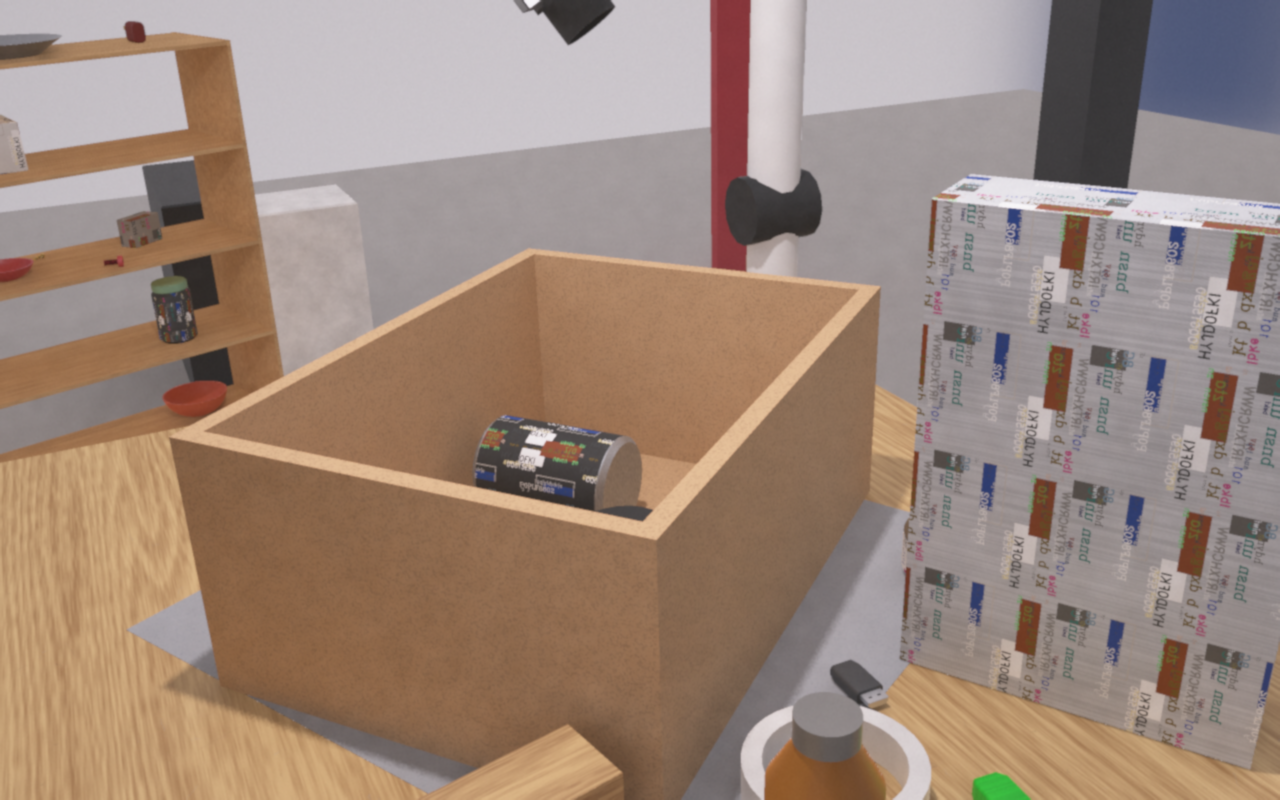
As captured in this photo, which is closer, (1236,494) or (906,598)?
(1236,494)

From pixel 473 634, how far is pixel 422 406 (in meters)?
0.281

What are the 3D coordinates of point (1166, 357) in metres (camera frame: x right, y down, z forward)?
(0.259, -0.021, 0.581)

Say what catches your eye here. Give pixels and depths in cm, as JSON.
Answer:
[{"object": "box", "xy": [1101, 456], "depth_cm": 61.7}]

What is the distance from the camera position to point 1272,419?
56.5 centimetres

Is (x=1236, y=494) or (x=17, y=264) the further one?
(x=17, y=264)

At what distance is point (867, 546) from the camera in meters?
0.859

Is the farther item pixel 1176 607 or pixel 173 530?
pixel 173 530

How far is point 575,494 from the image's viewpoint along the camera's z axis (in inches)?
33.31

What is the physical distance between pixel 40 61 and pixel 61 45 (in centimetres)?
21.2

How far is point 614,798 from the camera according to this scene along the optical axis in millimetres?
559

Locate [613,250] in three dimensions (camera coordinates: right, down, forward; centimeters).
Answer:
(-8.6, -48.5, 382.5)

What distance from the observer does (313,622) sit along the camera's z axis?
0.667m

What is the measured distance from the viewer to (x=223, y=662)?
71.7cm

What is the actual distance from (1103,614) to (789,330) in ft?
1.104

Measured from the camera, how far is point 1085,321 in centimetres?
59.7

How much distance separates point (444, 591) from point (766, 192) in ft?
1.757

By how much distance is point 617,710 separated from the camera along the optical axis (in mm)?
591
